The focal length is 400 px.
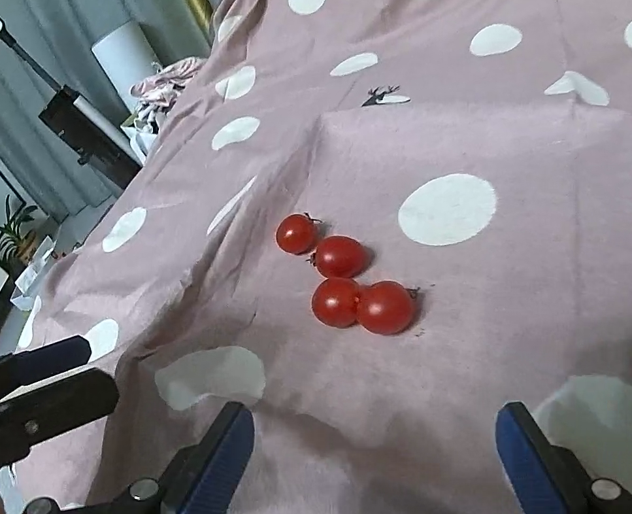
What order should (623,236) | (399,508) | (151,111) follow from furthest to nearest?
(151,111)
(623,236)
(399,508)

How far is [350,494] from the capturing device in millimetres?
133

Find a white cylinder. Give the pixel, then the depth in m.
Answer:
[122, 53], 0.998 m

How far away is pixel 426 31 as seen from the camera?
0.489 meters

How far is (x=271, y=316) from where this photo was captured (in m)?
0.261

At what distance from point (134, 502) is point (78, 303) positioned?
1.283ft

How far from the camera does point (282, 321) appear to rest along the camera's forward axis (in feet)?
0.834

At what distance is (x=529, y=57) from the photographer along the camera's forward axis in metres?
0.367

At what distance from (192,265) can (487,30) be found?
1.476 feet

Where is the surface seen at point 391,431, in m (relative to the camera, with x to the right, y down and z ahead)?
(0.034, 0.081, 0.173)

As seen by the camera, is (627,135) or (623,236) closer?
(623,236)

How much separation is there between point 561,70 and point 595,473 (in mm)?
393

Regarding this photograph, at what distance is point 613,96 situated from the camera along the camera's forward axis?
271 millimetres

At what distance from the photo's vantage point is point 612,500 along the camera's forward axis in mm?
52

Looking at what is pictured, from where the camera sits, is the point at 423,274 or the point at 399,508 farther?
the point at 423,274

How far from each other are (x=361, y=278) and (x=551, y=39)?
0.386 m

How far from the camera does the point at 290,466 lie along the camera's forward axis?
0.501ft

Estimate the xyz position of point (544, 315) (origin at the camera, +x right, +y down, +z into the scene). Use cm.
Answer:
(10.9, 2.6, 16.9)
